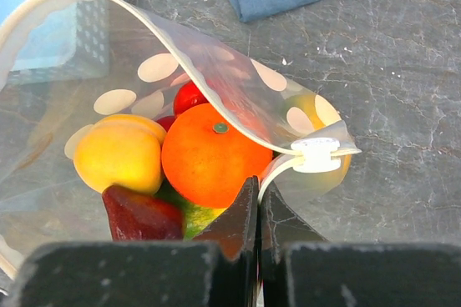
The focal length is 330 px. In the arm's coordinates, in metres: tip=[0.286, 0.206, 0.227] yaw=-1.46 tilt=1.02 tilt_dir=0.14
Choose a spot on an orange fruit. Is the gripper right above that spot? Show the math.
Orange fruit: pixel (209, 159)
Spot straight below the gripper: (271, 185)
Offset right in the image ≈ -0.035 m
Offset up in the image ≈ 0.015 m
Image right, in the arm's axes = (cos(yaw), sin(yaw)) = (cos(-1.46), sin(-1.46)) = (0.111, -0.994)
Image up, in the arm's axes = (-sin(yaw), cos(yaw)) = (0.994, 0.111)
Move = offset right × image right + offset up × image up = -0.035 × (0.111, -0.994) + 0.015 × (0.994, 0.111) = (0.011, 0.036) m
New position = tip + move = (0.286, 0.206) + (0.011, 0.036) = (0.297, 0.242) m
Length of the move = √(0.011² + 0.036²) = 0.038 m
Lined up (within 0.02 m)? 0.038 ≥ 0.02, so no
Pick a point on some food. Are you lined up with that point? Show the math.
Food: pixel (139, 216)
Spot straight below the gripper: (271, 185)
Offset right in the image ≈ -0.077 m
Offset up in the image ≈ -0.021 m
Image right, in the arm's axes = (cos(yaw), sin(yaw)) = (cos(-1.46), sin(-1.46)) = (0.111, -0.994)
Image up, in the arm's axes = (-sin(yaw), cos(yaw)) = (0.994, 0.111)
Move = offset right × image right + offset up × image up = -0.077 × (0.111, -0.994) + (-0.021) × (0.994, 0.111) = (-0.029, 0.074) m
New position = tip + move = (0.286, 0.206) + (-0.029, 0.074) = (0.257, 0.280) m
Length of the move = √((-0.029)² + 0.074²) = 0.079 m
Lined up (within 0.02 m)? 0.079 ≥ 0.02, so no
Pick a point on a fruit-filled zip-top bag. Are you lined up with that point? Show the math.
Fruit-filled zip-top bag: pixel (98, 134)
Spot straight below the gripper: (271, 185)
Offset right in the image ≈ -0.108 m
Offset up in the image ≈ 0.031 m
Image right, in the arm's axes = (cos(yaw), sin(yaw)) = (cos(-1.46), sin(-1.46)) = (0.111, -0.994)
Image up, in the arm's axes = (-sin(yaw), cos(yaw)) = (0.994, 0.111)
Move = offset right × image right + offset up × image up = -0.108 × (0.111, -0.994) + 0.031 × (0.994, 0.111) = (0.019, 0.111) m
New position = tip + move = (0.286, 0.206) + (0.019, 0.111) = (0.305, 0.317) m
Length of the move = √(0.019² + 0.111²) = 0.113 m
Lined up (within 0.02 m)? 0.113 ≥ 0.02, so no
